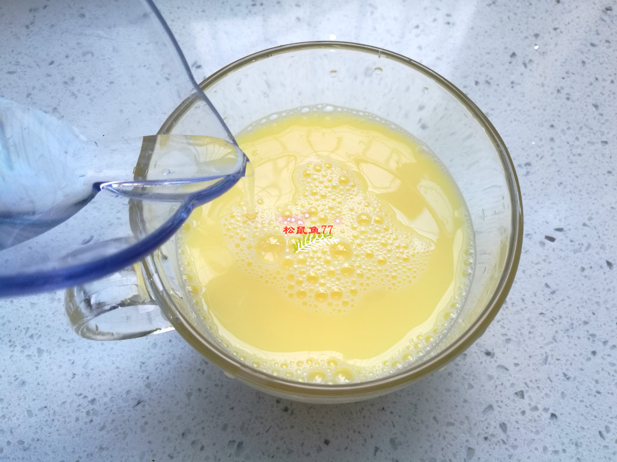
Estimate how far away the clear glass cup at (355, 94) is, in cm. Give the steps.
Edge pixels: (142, 262), (519, 262)
True size: about 15.7 cm
Size in pixels = 519 - 142 = 377 px
Focal length: about 480 px
Distance from the camera = focal length * true size / size in pixels = 480 * 15.7 / 377 = 20.0 cm
